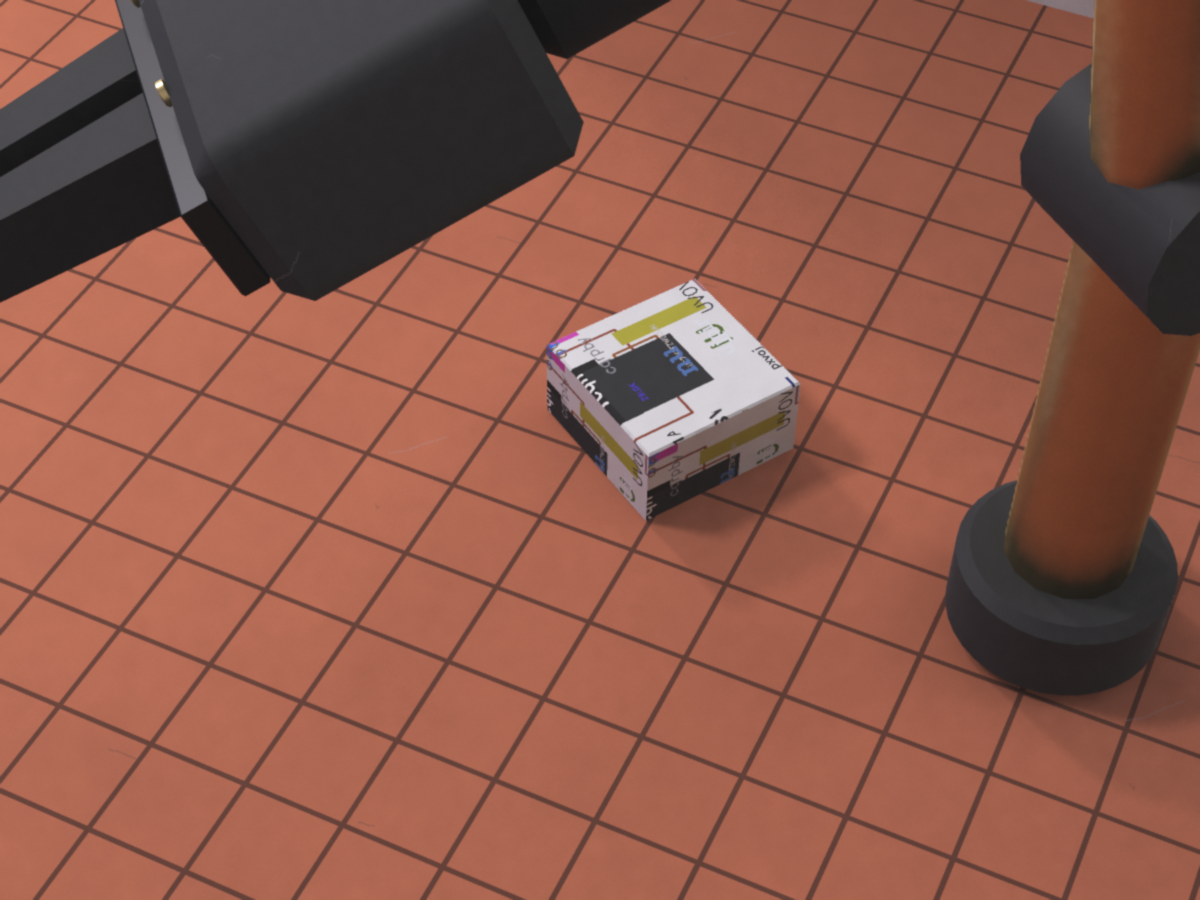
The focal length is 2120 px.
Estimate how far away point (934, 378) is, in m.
0.796
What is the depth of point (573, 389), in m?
0.753
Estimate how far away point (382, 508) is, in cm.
74.9
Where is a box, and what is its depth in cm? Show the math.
Position in the image: (671, 397)
Edges: (577, 442), (765, 349)
Apparent span = sqrt((765 - 577)^2 + (442 - 349)^2) = 210 px
Real span: about 7.5 cm
Distance = focal length * real span / apparent span = 2120 * 7.5 / 210 = 75.7 cm
